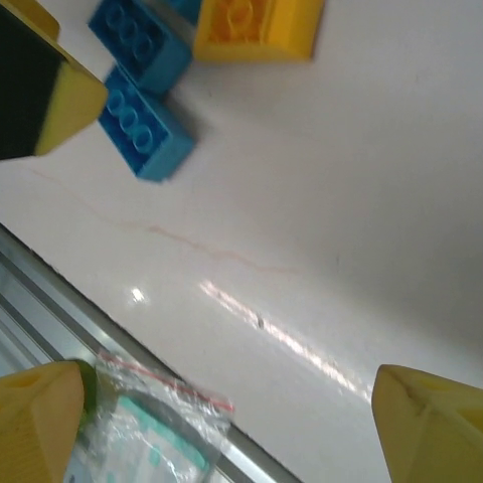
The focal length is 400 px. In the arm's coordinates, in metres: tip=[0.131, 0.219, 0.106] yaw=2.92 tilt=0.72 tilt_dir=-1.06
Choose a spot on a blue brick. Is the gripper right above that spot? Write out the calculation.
Blue brick: pixel (154, 143)
Going straight down, the gripper lands at: (336, 326)
Offset right in the image ~ -0.088 m
Offset up in the image ~ 0.091 m
Image right, in the arm's axes = (cos(yaw), sin(yaw)) = (cos(2.92), sin(2.92)) = (-0.976, 0.220)
Image up, in the arm's axes = (-sin(yaw), cos(yaw)) = (-0.220, -0.976)
Move = offset right * image right + offset up * image up = -0.088 * (-0.976, 0.220) + 0.091 * (-0.220, -0.976) = (0.066, -0.108) m
New position = tip + move = (0.131, 0.219) + (0.066, -0.108) = (0.197, 0.111) m
Length of the move = sqrt(0.066**2 + (-0.108)**2) = 0.127 m
Lined up (within 0.02 m)? 0.127 >= 0.02, so no
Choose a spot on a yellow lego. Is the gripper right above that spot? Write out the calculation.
Yellow lego: pixel (238, 30)
Going straight down, the gripper lands at: (336, 326)
Offset right in the image ~ -0.038 m
Offset up in the image ~ 0.136 m
Image right, in the arm's axes = (cos(yaw), sin(yaw)) = (cos(2.92), sin(2.92)) = (-0.976, 0.220)
Image up, in the arm's axes = (-sin(yaw), cos(yaw)) = (-0.220, -0.976)
Move = offset right * image right + offset up * image up = -0.038 * (-0.976, 0.220) + 0.136 * (-0.220, -0.976) = (0.007, -0.141) m
New position = tip + move = (0.131, 0.219) + (0.007, -0.141) = (0.138, 0.078) m
Length of the move = sqrt(0.007**2 + (-0.141)**2) = 0.141 m
Lined up (within 0.02 m)? 0.141 >= 0.02, so no
